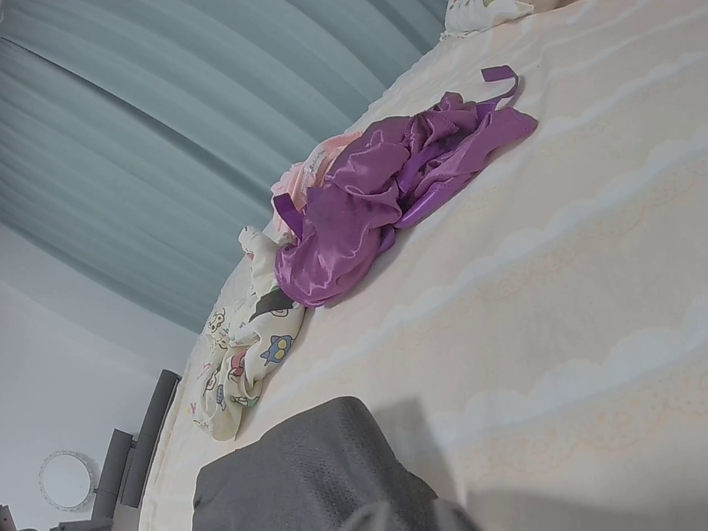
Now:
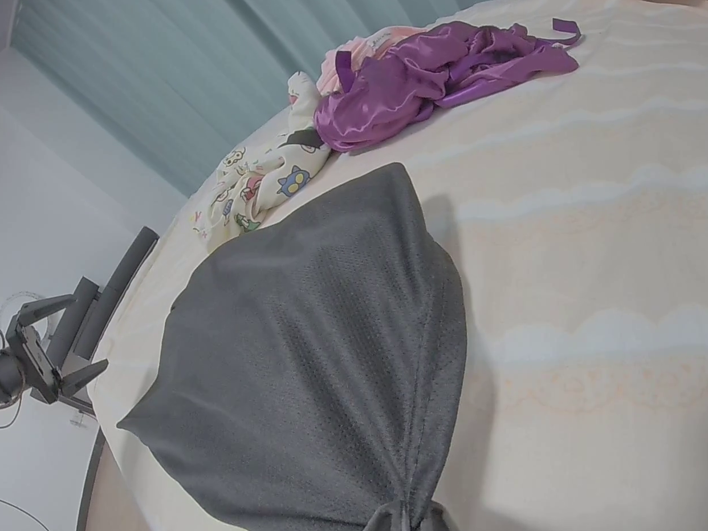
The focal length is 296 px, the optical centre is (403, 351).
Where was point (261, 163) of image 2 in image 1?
[239, 340]
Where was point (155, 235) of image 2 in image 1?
[175, 378]
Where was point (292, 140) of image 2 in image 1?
[260, 308]
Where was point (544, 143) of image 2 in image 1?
[546, 269]
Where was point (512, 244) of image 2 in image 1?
[553, 475]
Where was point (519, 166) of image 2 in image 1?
[526, 320]
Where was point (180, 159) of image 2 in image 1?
[180, 300]
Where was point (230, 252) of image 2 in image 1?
[232, 473]
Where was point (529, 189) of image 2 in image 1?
[552, 364]
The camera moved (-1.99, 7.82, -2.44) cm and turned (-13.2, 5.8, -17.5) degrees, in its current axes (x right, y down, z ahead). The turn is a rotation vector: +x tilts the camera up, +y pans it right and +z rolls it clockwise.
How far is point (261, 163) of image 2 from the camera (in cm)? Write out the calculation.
Same point in image 1: (239, 340)
Lens distortion: too large to triangulate
Depth by eye ≈ 27.2 cm
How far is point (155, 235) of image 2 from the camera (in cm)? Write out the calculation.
Same point in image 1: (175, 378)
Lens distortion: too large to triangulate
Depth by eye ≈ 194.7 cm
